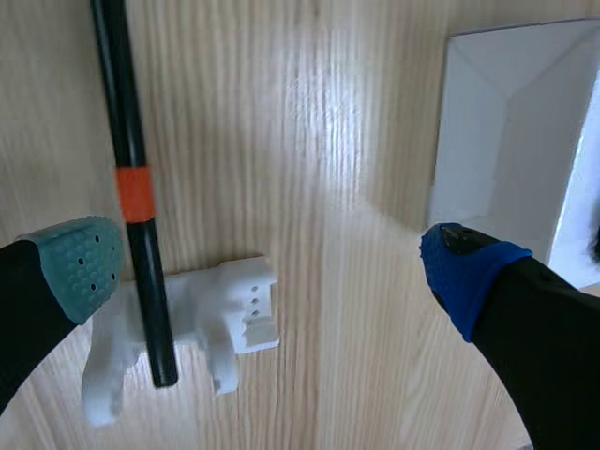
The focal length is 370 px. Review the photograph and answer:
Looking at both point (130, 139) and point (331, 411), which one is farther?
point (331, 411)

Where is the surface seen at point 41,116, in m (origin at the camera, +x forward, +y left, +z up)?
(0.140, 0.102, 0.041)

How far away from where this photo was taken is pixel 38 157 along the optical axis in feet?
0.474

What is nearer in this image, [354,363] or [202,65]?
[202,65]

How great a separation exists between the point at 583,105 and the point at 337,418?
0.808ft

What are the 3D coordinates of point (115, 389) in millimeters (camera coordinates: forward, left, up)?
(139, 73, -64)

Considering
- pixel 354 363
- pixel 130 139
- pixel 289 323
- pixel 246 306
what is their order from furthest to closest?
pixel 354 363 → pixel 289 323 → pixel 246 306 → pixel 130 139

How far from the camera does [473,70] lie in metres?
0.172

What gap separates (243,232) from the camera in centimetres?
18.8

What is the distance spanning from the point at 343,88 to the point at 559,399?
0.488ft

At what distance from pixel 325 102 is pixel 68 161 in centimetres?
11.5

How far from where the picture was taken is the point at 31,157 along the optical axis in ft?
0.470

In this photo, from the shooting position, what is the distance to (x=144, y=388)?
0.669 ft

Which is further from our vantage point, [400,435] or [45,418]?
[400,435]

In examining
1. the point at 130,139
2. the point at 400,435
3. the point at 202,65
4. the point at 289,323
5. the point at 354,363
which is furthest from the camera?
the point at 400,435

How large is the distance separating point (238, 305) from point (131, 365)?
0.054 metres

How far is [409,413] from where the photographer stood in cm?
29.8

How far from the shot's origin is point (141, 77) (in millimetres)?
147

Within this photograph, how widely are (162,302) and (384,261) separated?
131 mm

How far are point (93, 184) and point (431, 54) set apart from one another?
171 mm

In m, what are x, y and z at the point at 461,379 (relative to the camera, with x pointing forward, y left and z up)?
(0.304, -0.130, -0.131)

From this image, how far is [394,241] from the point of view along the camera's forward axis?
22.3cm

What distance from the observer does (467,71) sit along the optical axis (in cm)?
17.6
